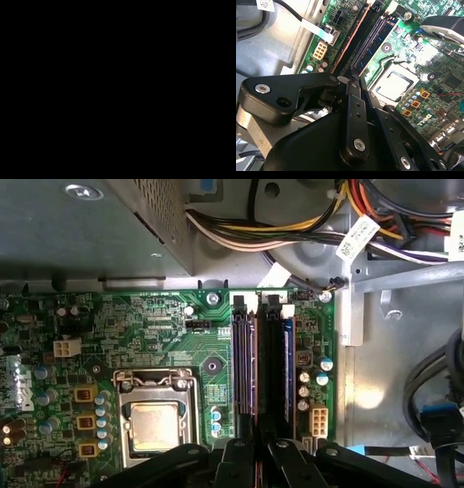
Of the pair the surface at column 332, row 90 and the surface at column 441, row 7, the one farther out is the surface at column 441, row 7.
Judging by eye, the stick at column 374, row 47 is 15 centimeters from the camera.
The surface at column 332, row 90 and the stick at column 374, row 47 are 7 centimeters apart.
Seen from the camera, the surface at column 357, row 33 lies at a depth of 15 centimeters.
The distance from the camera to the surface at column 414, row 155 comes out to 9 centimeters.
